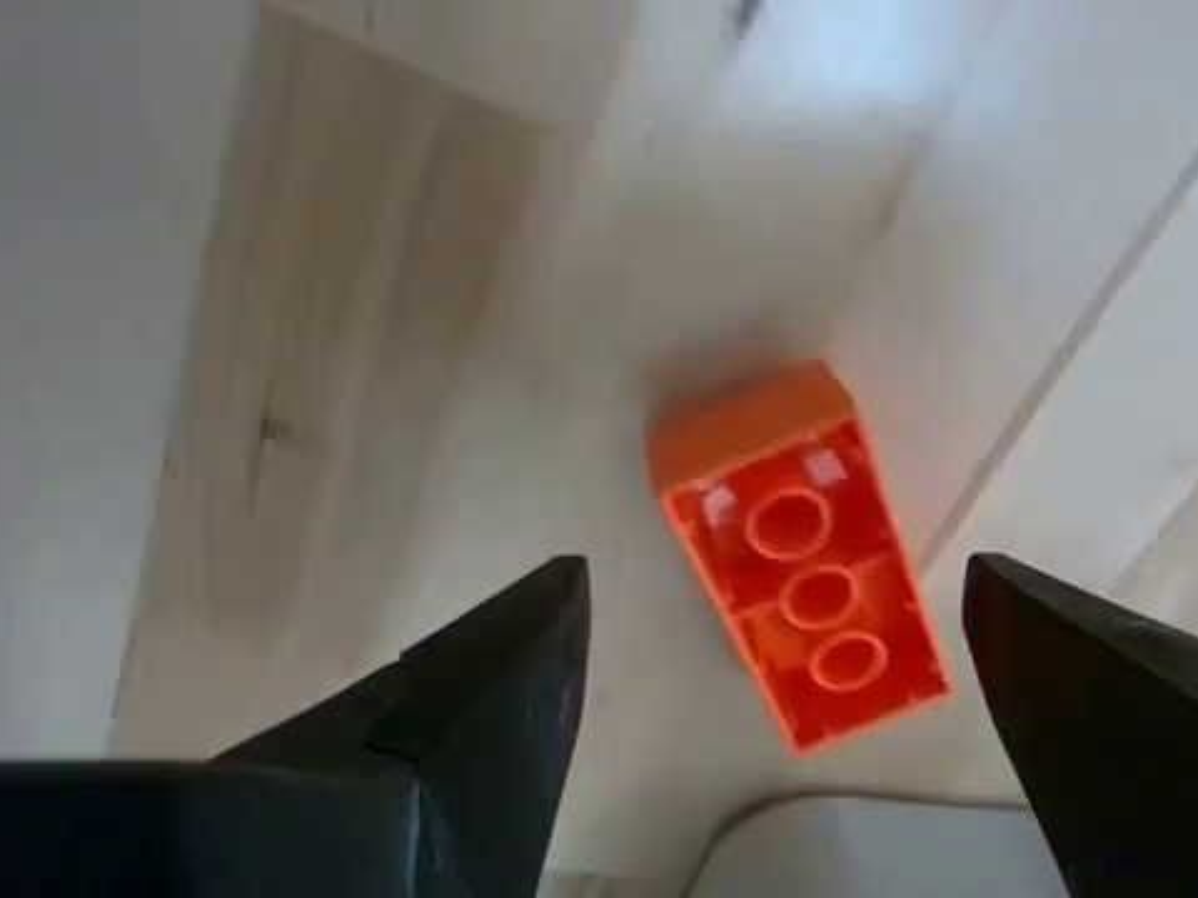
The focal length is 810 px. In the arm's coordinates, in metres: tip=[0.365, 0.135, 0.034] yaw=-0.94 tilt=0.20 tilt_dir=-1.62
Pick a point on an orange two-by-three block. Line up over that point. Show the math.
Orange two-by-three block: pixel (802, 587)
Spot straight below the gripper: (773, 552)
Gap right in the image ≈ 0.005 m
Gap up in the image ≈ -0.009 m
Image right, in the arm's axes = (cos(yaw), sin(yaw)) = (cos(-0.94), sin(-0.94)) = (0.590, -0.808)
Image up, in the arm's axes = (-sin(yaw), cos(yaw)) = (0.808, 0.590)
Move = gap right · image right + gap up · image up = 0.005 · (0.590, -0.808) + (-0.009) · (0.808, 0.590) = (-0.004, -0.009) m
New position = tip + move = (0.365, 0.135) + (-0.004, -0.009) = (0.361, 0.126) m
Distance to move = √((-0.004)² + (-0.009)²) = 0.010 m
Already lined up (within 0.02 m)? 0.010 < 0.02, so yes
